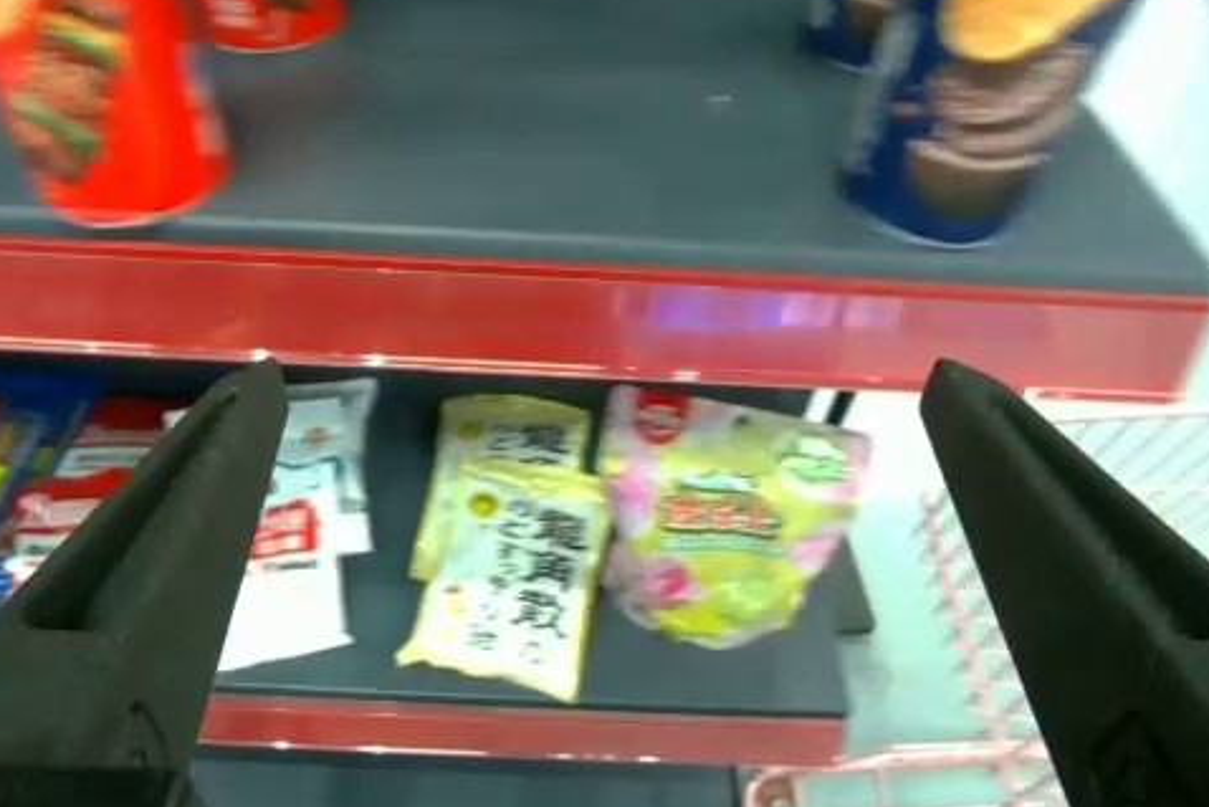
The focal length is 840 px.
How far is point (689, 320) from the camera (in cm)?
30.0
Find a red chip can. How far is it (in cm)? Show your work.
Position in the image: (271, 1)
Opposite edges: (203, 7), (345, 7)
Size in the image = 345 - 203 = 142 px
Real size ~ 6.3 cm
Depth = focal length * real size / size in the image = 840 * 6.3 / 142 = 37.3 cm
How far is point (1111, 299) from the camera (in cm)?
29.5
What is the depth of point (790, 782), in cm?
95.8
